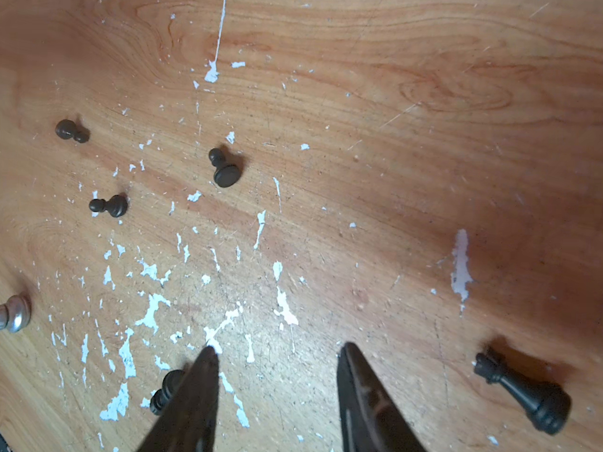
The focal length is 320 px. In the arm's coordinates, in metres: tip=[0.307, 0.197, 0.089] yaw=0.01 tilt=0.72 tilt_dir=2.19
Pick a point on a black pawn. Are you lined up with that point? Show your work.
Black pawn: at (225, 170)
Spot straight below the gripper: (348, 302)
Gap right in the picture ≈ -0.067 m
Gap up in the picture ≈ 0.065 m
Picture right, in the arm's axes = (cos(yaw), sin(yaw)) = (cos(0.01), sin(0.01)) = (1.000, 0.010)
Picture up, in the arm's axes = (-sin(yaw), cos(yaw)) = (-0.010, 1.000)
Move = gap right × picture right + gap up × picture up = -0.067 × (1.000, 0.010) + 0.065 × (-0.010, 1.000) = (-0.068, 0.064) m
New position = tip + move = (0.307, 0.197) + (-0.068, 0.064) = (0.239, 0.261) m
Length of the move = √((-0.068)² + 0.064²) = 0.093 m
Lined up (within 0.02 m)? 0.093 ≥ 0.02, so no
